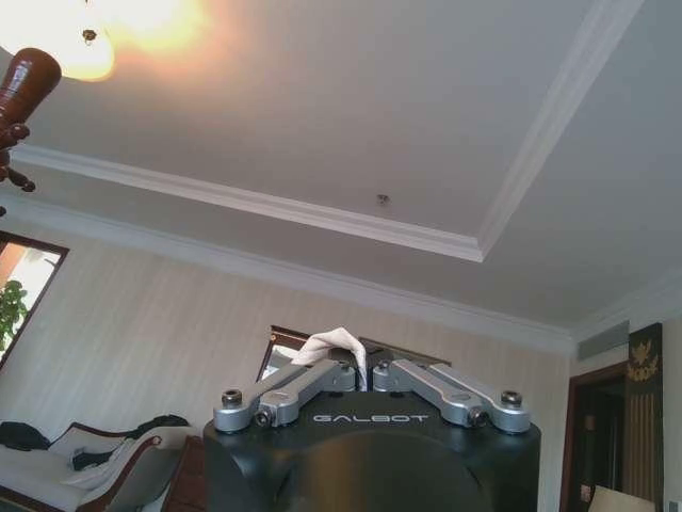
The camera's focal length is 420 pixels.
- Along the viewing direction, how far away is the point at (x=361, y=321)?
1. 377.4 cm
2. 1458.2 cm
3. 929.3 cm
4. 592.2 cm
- 1
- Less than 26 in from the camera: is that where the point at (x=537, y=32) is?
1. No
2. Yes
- 1
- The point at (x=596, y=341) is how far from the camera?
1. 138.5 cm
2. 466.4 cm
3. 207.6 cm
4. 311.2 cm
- 4
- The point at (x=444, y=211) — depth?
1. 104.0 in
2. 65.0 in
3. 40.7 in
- 1
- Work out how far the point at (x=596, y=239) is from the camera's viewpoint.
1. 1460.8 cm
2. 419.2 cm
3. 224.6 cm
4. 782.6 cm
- 3
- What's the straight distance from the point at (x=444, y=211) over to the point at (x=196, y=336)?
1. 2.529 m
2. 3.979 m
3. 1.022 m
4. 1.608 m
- 1
